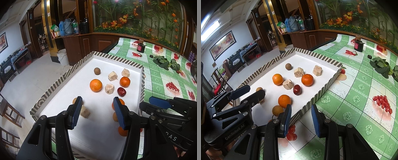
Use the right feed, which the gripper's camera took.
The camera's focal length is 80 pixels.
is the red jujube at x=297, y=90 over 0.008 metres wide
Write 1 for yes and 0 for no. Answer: 1
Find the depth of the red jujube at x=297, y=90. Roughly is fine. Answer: 18 centimetres
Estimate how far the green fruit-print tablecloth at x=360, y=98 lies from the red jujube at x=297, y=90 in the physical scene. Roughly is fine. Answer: 17 centimetres
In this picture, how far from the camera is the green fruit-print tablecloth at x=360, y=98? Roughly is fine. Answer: 15 centimetres
